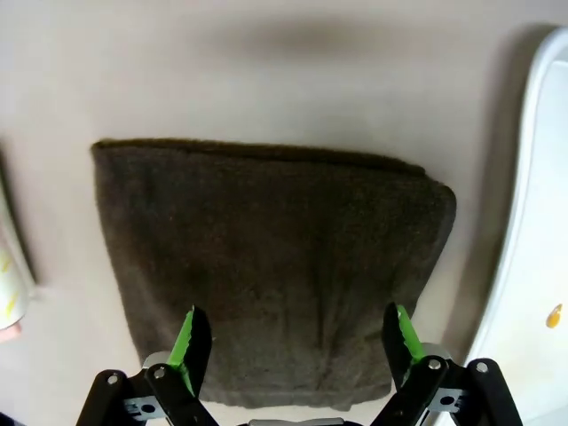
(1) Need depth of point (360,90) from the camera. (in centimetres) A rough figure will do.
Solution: about 12 centimetres
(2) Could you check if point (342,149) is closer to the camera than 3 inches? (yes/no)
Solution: no
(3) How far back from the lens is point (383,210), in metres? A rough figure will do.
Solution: about 0.13 metres
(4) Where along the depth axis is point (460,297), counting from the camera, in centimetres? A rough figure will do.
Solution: about 16 centimetres
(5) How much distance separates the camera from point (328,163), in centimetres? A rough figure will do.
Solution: about 13 centimetres
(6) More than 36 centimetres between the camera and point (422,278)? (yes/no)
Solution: no
